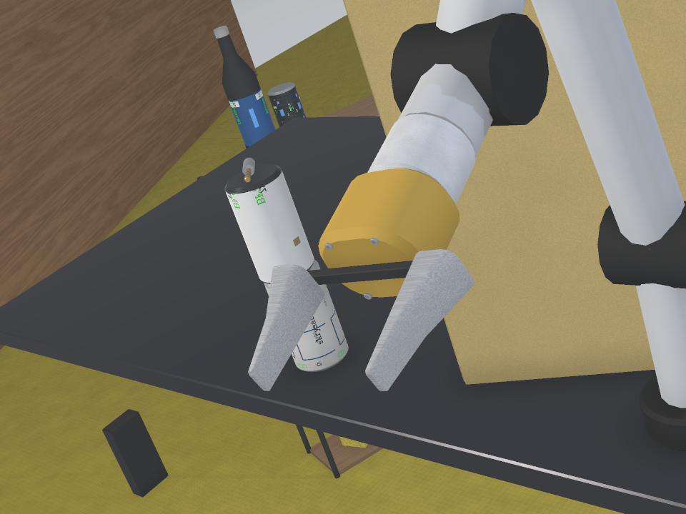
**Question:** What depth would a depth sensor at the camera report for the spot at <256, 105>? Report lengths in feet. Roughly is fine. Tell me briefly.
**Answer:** Looking through the camera, the spot at <256, 105> is about 8 feet away.

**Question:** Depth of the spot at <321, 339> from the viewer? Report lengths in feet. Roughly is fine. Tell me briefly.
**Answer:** In this image, the depth of the spot at <321, 339> is roughly 4 feet.

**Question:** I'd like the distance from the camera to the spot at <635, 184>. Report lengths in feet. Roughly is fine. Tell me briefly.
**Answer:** The spot at <635, 184> appears at a camera distance of 3 feet.

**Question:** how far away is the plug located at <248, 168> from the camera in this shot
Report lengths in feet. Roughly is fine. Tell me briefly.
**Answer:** In camera coordinates, the plug located at <248, 168> has a depth of 4 feet.

